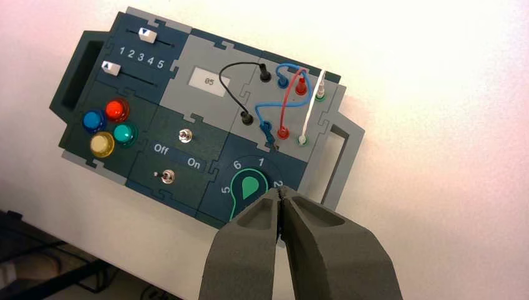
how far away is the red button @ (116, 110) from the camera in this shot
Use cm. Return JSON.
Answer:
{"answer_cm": 34}
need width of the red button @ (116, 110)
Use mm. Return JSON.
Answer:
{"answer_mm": 28}
